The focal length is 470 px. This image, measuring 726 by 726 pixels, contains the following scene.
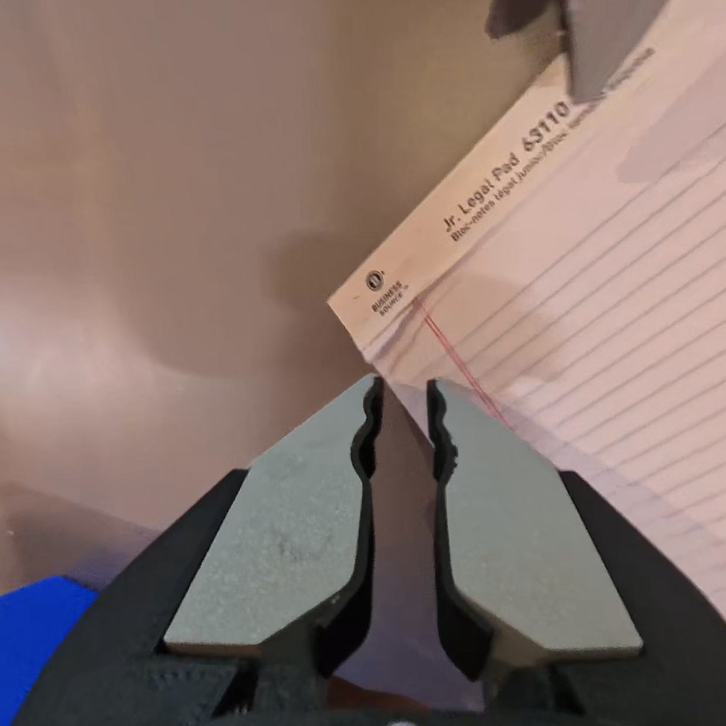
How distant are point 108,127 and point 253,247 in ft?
0.277

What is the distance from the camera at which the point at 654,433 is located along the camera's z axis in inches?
4.94

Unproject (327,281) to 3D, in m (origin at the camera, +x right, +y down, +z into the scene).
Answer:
(-0.011, -0.028, 0.175)

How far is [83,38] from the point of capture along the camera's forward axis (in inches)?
8.52

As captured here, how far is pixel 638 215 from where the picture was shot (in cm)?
12.4

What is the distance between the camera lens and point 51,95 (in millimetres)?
231

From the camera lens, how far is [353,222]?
0.167m

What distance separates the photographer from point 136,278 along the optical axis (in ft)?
0.729

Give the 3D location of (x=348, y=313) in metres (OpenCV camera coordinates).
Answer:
(-0.003, -0.016, 0.171)

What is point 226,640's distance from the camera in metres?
0.062

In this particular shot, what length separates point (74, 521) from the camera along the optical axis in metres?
0.279

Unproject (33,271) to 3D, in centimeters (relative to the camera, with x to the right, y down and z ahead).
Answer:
(-15.9, -4.2, 25.8)

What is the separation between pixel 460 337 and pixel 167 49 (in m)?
0.152

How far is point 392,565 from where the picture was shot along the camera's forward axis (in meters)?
0.176
